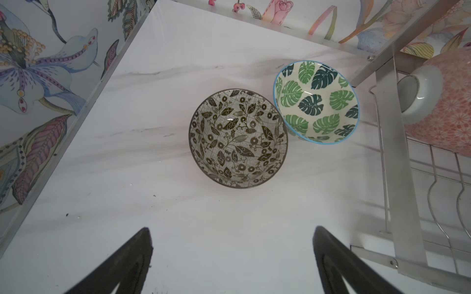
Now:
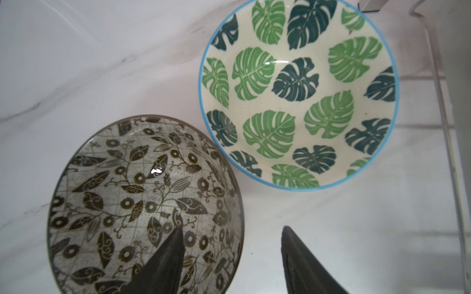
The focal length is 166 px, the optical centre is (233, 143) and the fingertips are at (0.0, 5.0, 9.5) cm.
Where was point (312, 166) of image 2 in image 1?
[317, 139]
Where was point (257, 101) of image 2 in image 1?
[289, 108]
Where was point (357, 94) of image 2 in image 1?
[341, 115]
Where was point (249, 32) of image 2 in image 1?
[296, 73]
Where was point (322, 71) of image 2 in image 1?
[326, 103]
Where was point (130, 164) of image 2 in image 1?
[219, 116]
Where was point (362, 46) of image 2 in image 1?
[346, 94]
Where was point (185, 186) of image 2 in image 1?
[242, 140]
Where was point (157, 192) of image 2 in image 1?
[225, 138]
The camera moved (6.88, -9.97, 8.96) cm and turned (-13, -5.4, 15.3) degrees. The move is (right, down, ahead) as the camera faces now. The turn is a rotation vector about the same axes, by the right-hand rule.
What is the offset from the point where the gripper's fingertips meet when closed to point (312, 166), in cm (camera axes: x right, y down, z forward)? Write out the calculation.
In image 1: (317, 139)
Lens distortion: small
Corrected for the turn = (317, 139) rotated by (13, 5.4, -15.3) degrees = (333, 72)
Shift in y = 72 − 166 = -94 px
Pixels from centre = 72 − 143 = -71 px
Depth = (focal length × move down − pixels from centre × move ahead) / shift = (166 × (-9.97) − (-71) × 8.96) / (-94) = (-1655.02 − (-636.16)) / (-94) = -1018.86 / (-94) = 10.8 cm
Right of the camera = (x − centre x) × depth / focal length = (312 − 233) × 10.8 / 166 = 5.1 cm
Down from the camera = (y − centre y) × depth / focal length = (166 − 143) × 10.8 / 166 = 1.5 cm
Offset = (right, down, depth) − fingertips = (5.1, 1.5, 10.8) − (0.0, 5.0, 9.5) = (5.1, -3.5, 1.3) cm
Between the fingers? no
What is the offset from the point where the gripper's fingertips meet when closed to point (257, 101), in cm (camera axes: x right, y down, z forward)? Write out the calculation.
In image 1: (289, 108)
Lens distortion: small
Corrected for the turn = (289, 108) rotated by (13, 5.4, -15.3) degrees = (295, 46)
Shift in y = 46 − 101 = -55 px
Pixels from centre = 46 − 143 = -97 px
Depth = (focal length × move down − pixels from centre × move ahead) / shift = (166 × (-9.97) − (-97) × 8.96) / (-55) = (-1655.02 − (-869.12)) / (-55) = -785.9 / (-55) = 14.3 cm
Right of the camera ≈ 2.1 cm
Down from the camera ≈ -3.4 cm
Offset = (right, down, depth) − fingertips = (2.1, -3.4, 14.3) − (0.0, 5.0, 9.5) = (2.1, -8.4, 4.8) cm
Between the fingers? no
